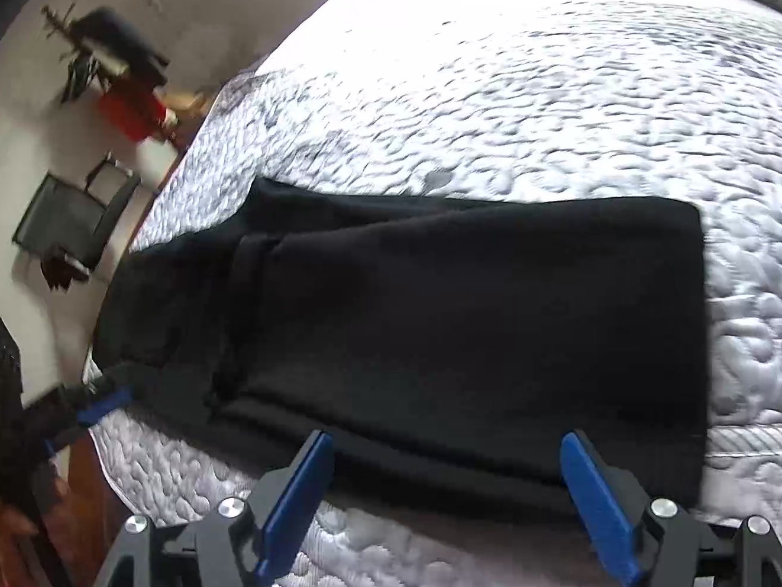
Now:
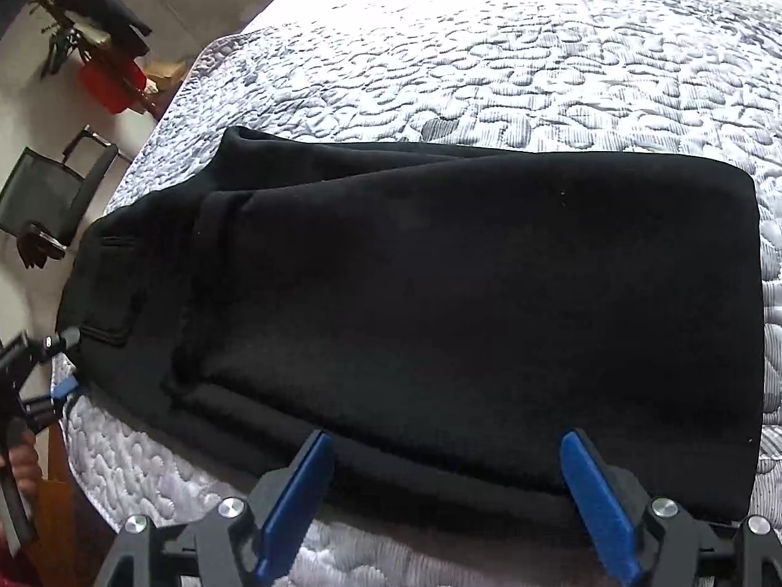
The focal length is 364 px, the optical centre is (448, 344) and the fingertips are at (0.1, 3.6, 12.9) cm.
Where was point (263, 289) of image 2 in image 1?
[291, 322]
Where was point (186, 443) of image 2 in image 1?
[222, 449]
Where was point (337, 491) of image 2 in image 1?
[351, 483]
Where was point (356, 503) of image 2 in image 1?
[367, 491]
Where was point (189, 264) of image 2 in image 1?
[224, 298]
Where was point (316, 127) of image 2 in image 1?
[334, 175]
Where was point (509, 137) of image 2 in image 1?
[496, 185]
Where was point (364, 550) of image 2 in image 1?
[374, 532]
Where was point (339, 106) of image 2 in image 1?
[353, 155]
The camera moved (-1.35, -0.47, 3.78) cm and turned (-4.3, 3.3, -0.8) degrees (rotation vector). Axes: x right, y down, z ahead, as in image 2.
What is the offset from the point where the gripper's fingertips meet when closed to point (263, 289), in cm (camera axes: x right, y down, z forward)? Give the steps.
Match in image 1: (291, 322)
Lens distortion: too large to triangulate
Estimated depth ~ 17.1 cm
Right of the camera ~ -9.7 cm
Down from the camera ~ -2.9 cm
Offset = (right, down, depth) - fingertips = (-9.7, -2.9, 17.1) - (0.1, 3.6, 12.9) = (-9.8, -6.5, 4.2) cm
If I closed now, would that point be between the fingertips? no
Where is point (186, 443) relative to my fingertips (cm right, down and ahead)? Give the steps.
Match in image 1: (222, 449)
Lens distortion: too large to triangulate
Estimated depth ~ 17.4 cm
Right of the camera ~ -16.1 cm
Down from the camera ~ 6.1 cm
Offset = (right, down, depth) - fingertips = (-16.1, 6.1, 17.4) - (0.1, 3.6, 12.9) = (-16.2, 2.5, 4.5) cm
If I closed now, would that point be between the fingertips? no
